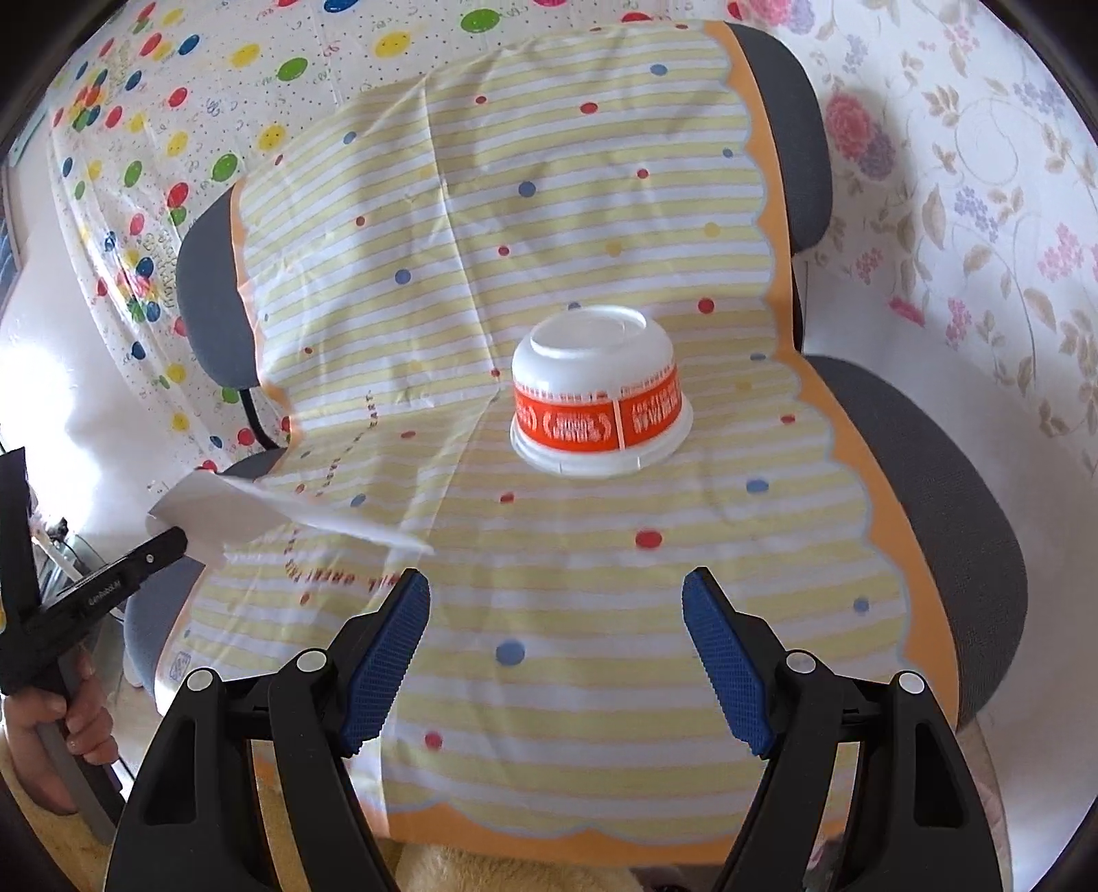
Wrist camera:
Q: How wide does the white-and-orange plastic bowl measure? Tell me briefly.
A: 112 millimeters, roughly.
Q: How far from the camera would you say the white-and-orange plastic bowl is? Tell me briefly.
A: About 254 millimeters.
